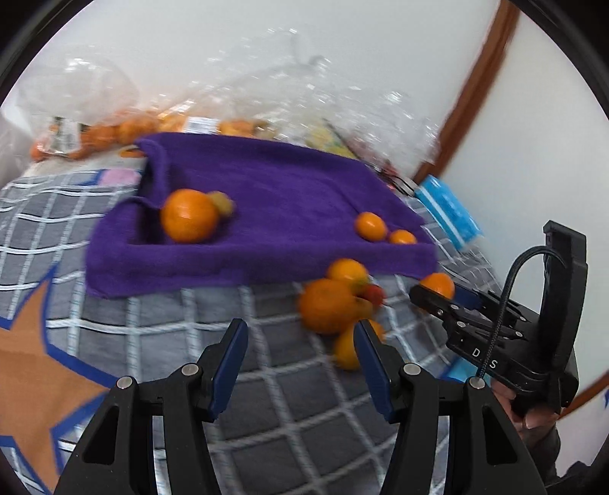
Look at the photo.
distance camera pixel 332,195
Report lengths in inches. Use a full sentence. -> Pixel 332,195 lies at roughly 12.3 inches from the camera.
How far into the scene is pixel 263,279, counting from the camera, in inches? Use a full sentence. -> The depth of pixel 263,279 is 6.8 inches.
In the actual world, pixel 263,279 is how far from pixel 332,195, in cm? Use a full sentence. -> A straight line from pixel 263,279 to pixel 332,195 would be 18.9 centimetres long.
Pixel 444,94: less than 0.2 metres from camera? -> no
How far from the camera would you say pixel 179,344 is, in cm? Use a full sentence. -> The estimated depth of pixel 179,344 from the camera is 12.3 centimetres.
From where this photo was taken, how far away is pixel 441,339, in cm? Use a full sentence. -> Pixel 441,339 has a depth from the camera of 20.8 centimetres.
